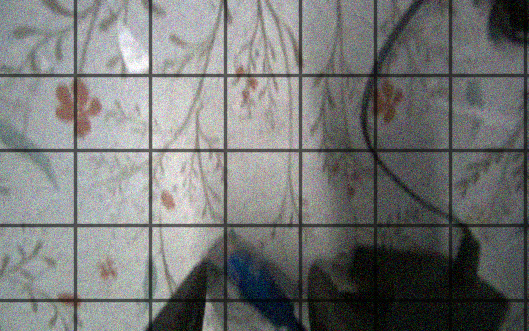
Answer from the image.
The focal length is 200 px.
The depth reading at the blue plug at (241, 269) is 8.5 centimetres.
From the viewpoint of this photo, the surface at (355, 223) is 9.5 centimetres away.
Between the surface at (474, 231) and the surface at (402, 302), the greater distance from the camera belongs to the surface at (474, 231).
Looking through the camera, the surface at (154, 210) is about 8.7 centimetres away.
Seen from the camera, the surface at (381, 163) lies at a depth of 8.9 centimetres.
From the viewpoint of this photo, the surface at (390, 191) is 9.2 centimetres away.
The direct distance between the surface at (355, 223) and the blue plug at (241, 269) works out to 5.6 centimetres.
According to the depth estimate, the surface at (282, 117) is 8.1 centimetres from the camera.
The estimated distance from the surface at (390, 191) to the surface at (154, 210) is 10.6 centimetres.
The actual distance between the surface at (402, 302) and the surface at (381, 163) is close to 5.0 centimetres.
